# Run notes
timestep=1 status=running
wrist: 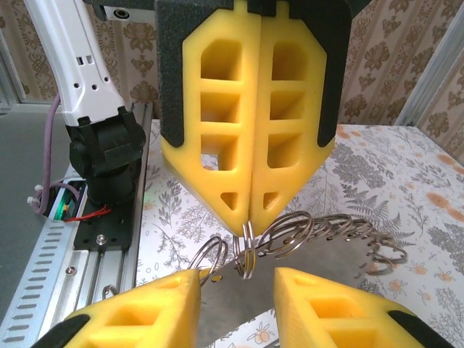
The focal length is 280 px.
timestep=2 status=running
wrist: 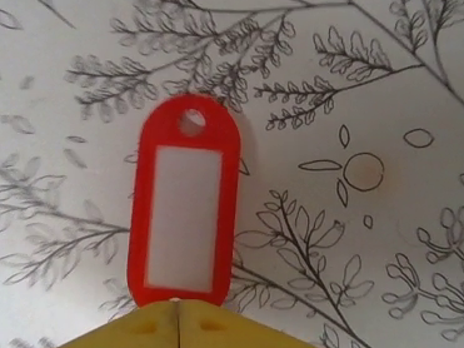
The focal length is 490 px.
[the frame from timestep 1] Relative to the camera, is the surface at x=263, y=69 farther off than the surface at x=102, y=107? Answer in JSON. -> {"answer": false}
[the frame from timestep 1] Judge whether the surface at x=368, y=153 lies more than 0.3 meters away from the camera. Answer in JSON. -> {"answer": true}
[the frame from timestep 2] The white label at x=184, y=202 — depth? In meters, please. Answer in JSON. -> {"answer_m": 0.108}
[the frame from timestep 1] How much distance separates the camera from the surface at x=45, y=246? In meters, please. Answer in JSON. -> {"answer_m": 0.367}
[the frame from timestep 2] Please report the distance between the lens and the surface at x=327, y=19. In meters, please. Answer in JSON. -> {"answer_m": 0.106}
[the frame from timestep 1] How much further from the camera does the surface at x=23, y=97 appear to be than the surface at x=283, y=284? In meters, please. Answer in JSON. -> {"answer_m": 0.540}
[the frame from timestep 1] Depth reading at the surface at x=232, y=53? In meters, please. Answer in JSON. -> {"answer_m": 0.074}
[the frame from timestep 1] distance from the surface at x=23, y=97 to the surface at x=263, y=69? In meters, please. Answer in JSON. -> {"answer_m": 0.735}
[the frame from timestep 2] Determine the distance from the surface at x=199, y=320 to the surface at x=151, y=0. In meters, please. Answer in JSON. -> {"answer_m": 0.065}
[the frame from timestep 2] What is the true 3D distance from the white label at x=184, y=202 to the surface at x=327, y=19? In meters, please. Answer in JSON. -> {"answer_m": 0.050}
